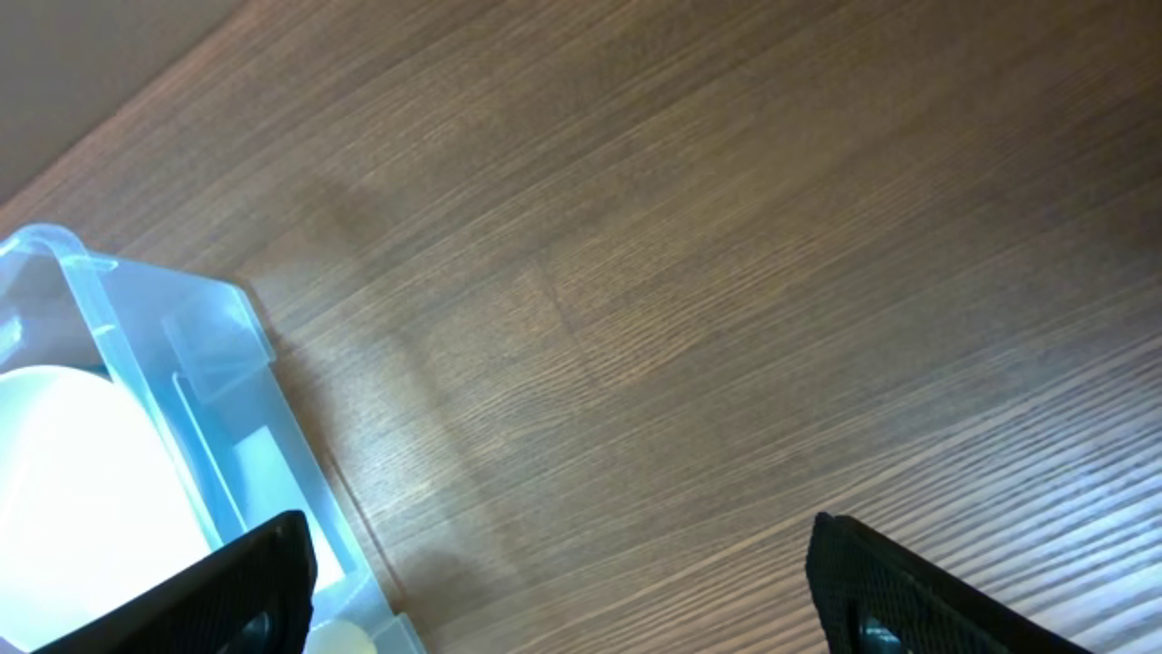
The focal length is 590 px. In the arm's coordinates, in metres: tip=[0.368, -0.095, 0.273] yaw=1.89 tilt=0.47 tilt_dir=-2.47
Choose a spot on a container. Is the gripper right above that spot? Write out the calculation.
Container: pixel (131, 320)
Spot straight below the gripper: (654, 387)
Offset right in the image ≈ -0.277 m
Offset up in the image ≈ 0.038 m
Image right, in the arm's axes = (cos(yaw), sin(yaw)) = (cos(1.89), sin(1.89)) = (-0.314, 0.949)
Image up, in the arm's axes = (-sin(yaw), cos(yaw)) = (-0.949, -0.314)
Move = offset right × image right + offset up × image up = -0.277 × (-0.314, 0.949) + 0.038 × (-0.949, -0.314) = (0.051, -0.275) m
New position = tip + move = (0.368, -0.095) + (0.051, -0.275) = (0.419, -0.370) m
Distance to move = √(0.051² + (-0.275)²) = 0.280 m
Lined up (within 0.02 m)? 0.280 ≥ 0.02, so no
